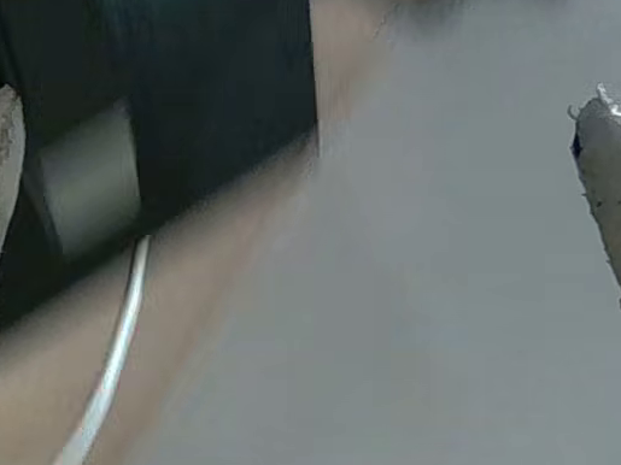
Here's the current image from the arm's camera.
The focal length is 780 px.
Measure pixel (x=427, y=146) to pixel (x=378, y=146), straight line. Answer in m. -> 0.033 m.
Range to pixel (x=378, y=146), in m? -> 0.493 m.
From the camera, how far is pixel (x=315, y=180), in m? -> 0.515 m.
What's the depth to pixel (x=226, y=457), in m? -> 0.507 m.
